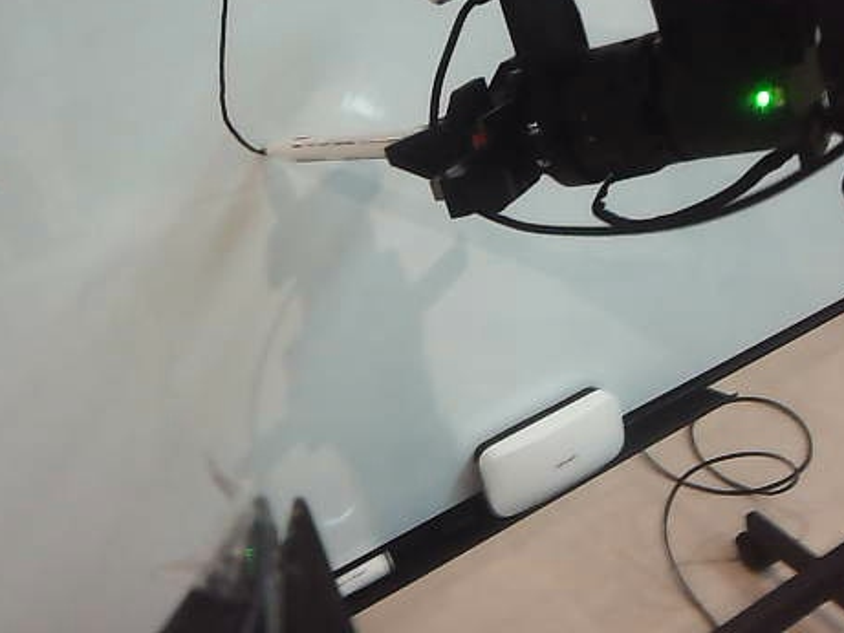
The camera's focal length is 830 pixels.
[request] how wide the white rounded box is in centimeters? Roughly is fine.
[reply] 6
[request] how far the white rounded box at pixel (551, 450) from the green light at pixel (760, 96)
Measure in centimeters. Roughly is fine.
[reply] 43
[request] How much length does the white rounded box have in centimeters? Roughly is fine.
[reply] 13
